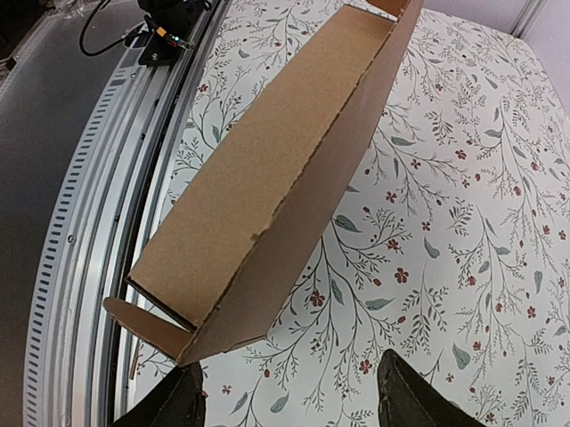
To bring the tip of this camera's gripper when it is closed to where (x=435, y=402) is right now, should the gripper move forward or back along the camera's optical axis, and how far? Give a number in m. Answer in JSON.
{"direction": "back", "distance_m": 0.034}

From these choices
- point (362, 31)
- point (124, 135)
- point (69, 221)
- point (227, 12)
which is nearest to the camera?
point (362, 31)

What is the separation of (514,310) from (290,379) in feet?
0.928

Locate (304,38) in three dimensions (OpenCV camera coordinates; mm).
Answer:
(30, -288, 450)

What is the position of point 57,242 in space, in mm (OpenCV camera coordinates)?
(-299, 40, 318)

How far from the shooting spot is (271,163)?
0.507ft

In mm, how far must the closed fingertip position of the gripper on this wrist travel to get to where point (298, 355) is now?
209

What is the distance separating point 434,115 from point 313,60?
0.291 metres

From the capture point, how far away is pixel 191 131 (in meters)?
0.379

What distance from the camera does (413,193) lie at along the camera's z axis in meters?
0.347

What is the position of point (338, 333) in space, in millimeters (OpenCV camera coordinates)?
(53, 123, 289)

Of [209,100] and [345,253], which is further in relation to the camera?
[209,100]

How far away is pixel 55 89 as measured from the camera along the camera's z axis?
42.4 centimetres

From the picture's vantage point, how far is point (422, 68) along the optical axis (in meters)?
0.431

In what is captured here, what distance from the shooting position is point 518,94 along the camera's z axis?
424 mm

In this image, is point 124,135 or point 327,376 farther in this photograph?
point 124,135

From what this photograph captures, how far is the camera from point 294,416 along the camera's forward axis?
25.7 cm

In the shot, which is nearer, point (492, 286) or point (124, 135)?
point (492, 286)

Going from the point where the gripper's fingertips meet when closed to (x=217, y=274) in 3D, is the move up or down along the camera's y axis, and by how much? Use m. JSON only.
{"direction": "up", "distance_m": 0.024}

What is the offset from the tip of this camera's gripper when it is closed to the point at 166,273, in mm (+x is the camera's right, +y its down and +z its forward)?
(-58, -23, 42)

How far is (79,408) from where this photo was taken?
24.6cm

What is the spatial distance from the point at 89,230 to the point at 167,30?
1.167 feet

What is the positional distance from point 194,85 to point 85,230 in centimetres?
25.5

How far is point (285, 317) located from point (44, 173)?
15.92 inches

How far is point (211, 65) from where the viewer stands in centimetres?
42.5

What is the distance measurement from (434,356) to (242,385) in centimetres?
20.5

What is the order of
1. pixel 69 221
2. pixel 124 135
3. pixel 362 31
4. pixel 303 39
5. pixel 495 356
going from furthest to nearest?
pixel 303 39, pixel 124 135, pixel 69 221, pixel 495 356, pixel 362 31
